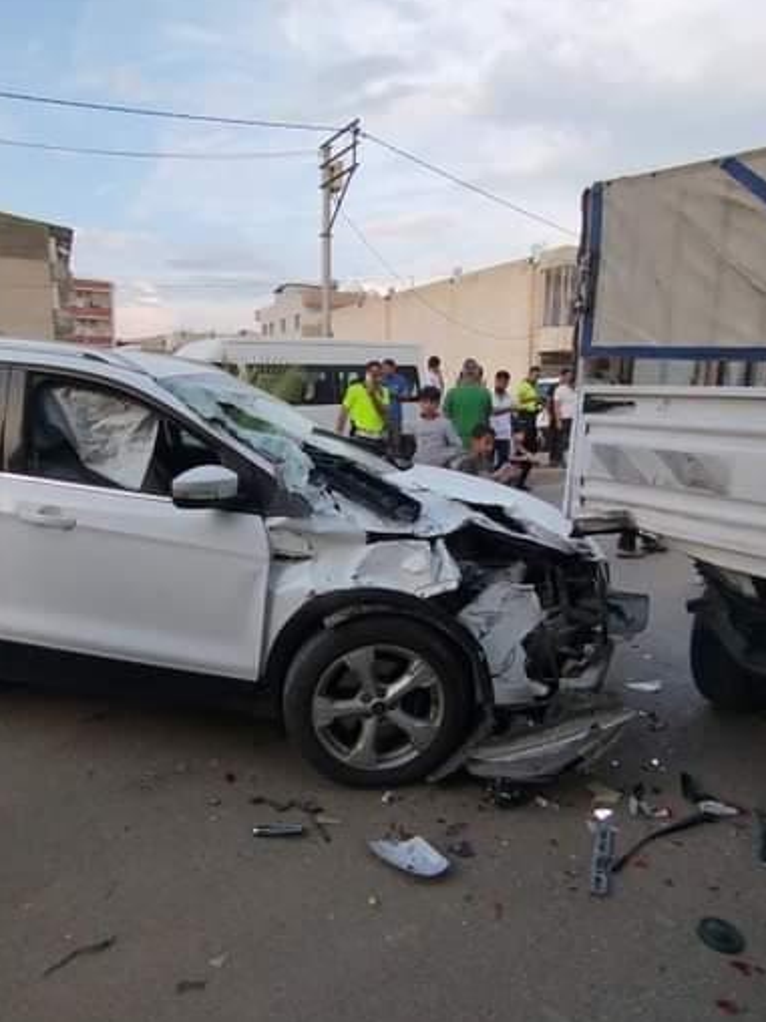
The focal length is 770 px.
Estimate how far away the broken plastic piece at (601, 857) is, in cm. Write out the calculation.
Opposite edges: (604, 818), (600, 896)
Physical span ≈ 26.2 cm
Apparent span = √((604 - 600)² + (896 - 818)²) = 78 px
Depth = focal length · physical span / apparent span = 770 · 26.2 / 78 = 258.6 cm
